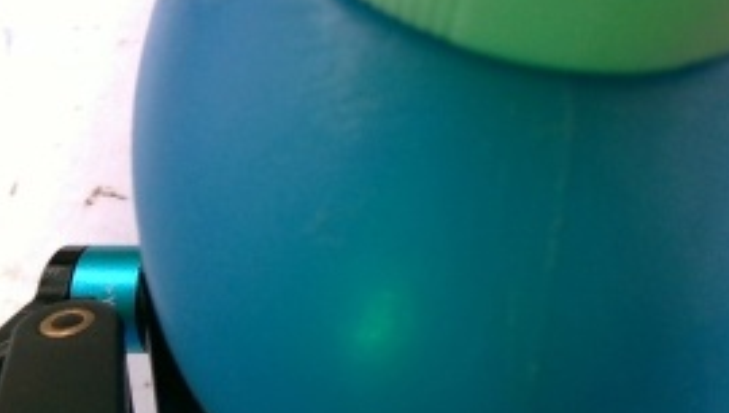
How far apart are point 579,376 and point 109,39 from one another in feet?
0.805

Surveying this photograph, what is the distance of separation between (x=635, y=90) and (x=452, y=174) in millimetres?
18

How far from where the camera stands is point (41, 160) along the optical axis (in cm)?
21.7

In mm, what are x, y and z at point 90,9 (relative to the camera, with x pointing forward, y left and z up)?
(251, 121, 87)

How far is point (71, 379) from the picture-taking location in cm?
6.8

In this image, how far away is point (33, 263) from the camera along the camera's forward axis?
199mm

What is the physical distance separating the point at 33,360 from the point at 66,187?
0.528ft

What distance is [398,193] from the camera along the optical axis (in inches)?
2.10

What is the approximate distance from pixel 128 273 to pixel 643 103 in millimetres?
77

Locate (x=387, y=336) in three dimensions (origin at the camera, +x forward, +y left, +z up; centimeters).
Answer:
(5.5, -0.2, -1.2)

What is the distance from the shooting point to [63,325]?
3.07 inches

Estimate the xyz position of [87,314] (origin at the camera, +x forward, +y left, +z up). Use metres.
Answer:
(0.081, 0.039, -0.015)

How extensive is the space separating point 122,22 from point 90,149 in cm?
6.5

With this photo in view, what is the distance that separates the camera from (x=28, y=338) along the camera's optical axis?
75 mm

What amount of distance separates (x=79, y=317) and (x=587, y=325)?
0.065 metres

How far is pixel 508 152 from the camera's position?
5.2cm

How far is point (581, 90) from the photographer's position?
5.2cm

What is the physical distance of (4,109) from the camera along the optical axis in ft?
0.738
